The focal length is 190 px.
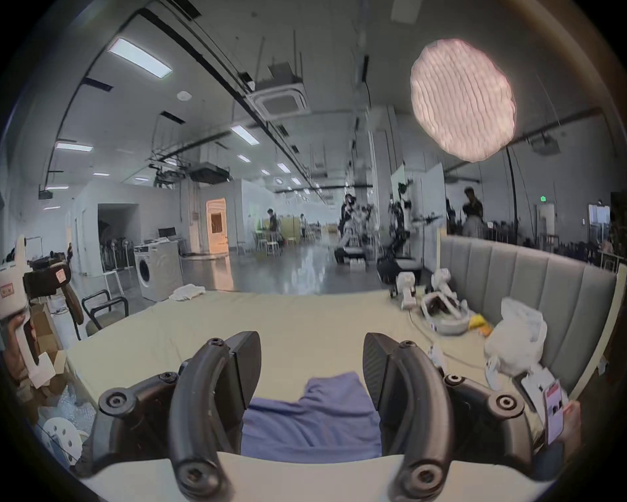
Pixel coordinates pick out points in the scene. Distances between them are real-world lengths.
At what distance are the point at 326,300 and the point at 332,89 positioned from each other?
6.087 m

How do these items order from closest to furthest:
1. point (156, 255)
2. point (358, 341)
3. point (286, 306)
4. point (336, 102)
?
1. point (358, 341)
2. point (286, 306)
3. point (156, 255)
4. point (336, 102)

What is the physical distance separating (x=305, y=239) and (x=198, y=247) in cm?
455.8

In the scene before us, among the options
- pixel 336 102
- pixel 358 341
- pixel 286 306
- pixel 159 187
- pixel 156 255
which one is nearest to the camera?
pixel 358 341

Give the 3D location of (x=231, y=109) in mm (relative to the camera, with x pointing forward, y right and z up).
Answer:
(4604, -2671, 4623)

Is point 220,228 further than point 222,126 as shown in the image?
Yes

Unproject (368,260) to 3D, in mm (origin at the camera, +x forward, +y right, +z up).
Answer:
(4084, 1233, -210)

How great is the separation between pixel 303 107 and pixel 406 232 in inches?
115.87

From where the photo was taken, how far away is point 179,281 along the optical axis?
96.03 inches

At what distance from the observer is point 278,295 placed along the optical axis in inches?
47.73

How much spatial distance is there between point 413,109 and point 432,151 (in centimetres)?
680.8

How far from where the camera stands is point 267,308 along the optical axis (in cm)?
101.1

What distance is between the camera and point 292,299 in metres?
1.148

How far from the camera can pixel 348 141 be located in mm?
7134

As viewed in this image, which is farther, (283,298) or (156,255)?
(156,255)

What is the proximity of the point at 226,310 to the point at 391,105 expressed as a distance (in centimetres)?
733.9

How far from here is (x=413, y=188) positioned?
351.1cm

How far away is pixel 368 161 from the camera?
6.763 m

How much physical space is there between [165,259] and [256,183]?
19.695ft

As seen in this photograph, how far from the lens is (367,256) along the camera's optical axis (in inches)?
169.99

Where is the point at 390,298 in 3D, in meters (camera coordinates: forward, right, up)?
(1.046, 0.465, -0.287)

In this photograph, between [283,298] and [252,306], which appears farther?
[283,298]

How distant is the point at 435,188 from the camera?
2.459m
